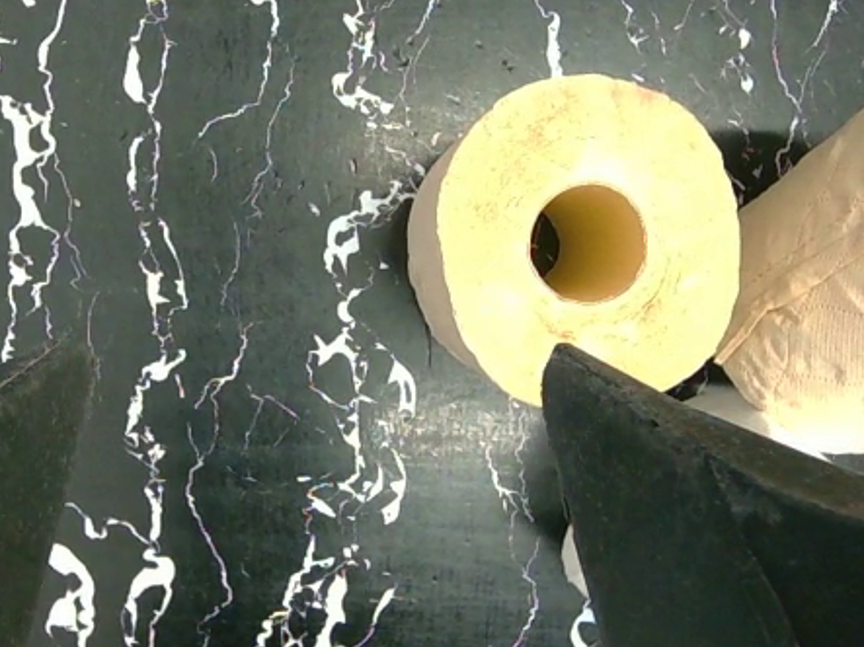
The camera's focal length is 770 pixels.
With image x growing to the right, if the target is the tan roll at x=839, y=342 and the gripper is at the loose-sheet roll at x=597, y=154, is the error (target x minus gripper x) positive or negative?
Positive.
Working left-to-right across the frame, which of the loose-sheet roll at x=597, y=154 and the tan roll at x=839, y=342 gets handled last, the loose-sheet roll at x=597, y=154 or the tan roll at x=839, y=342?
The tan roll.
